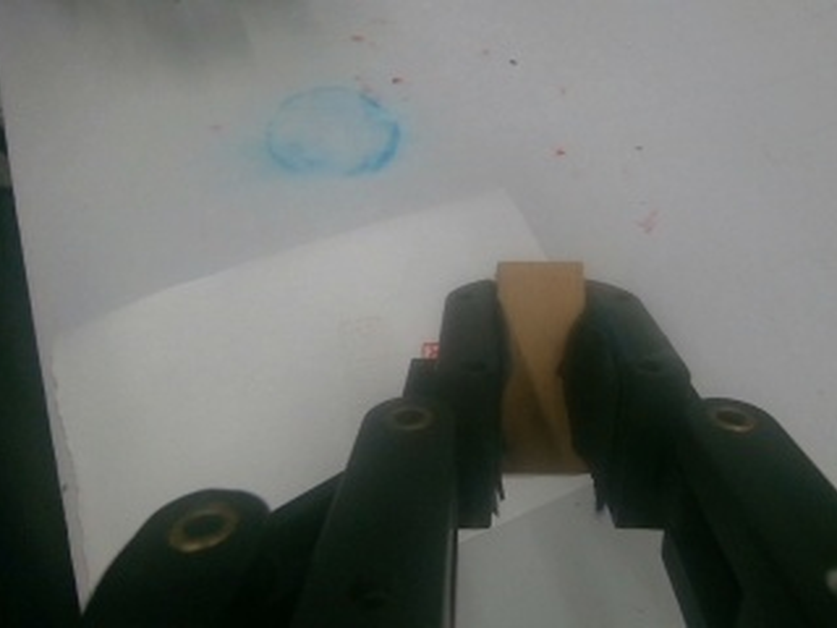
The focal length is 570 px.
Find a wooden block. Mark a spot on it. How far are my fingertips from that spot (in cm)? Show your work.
Where the fingertips would meet: at (535, 357), depth ≈ 11.2 cm
Wooden block: at (540, 283), depth ≈ 10.3 cm
Forward = object depth − fingertip depth = 10.3 − 11.2 = -0.9 cm
Right of the fingertips ≈ 0.0 cm
Down from the fingertips ≈ -1.4 cm
Total distance = √(forward² + right² + down²) = √((-0.9)² + 0.0² + (-1.4)²) = 1.7 cm
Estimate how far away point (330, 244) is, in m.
0.188
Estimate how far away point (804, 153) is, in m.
0.228
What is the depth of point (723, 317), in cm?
18.9
